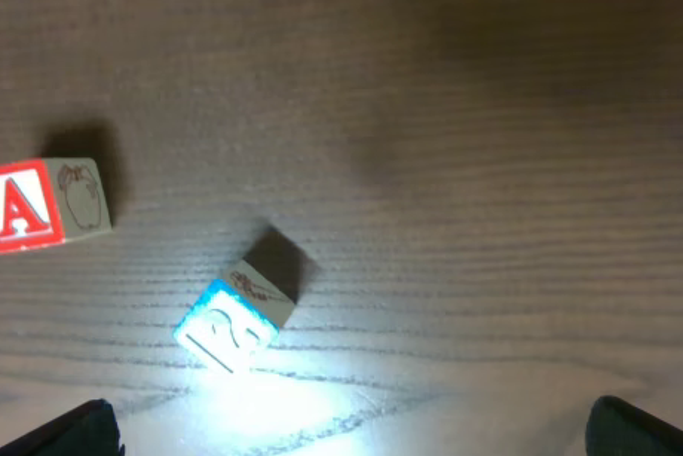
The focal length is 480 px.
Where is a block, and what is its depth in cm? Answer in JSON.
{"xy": [39, 195], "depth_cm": 16.4}
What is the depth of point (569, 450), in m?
0.199
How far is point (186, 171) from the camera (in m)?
0.188
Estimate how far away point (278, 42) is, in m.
0.175
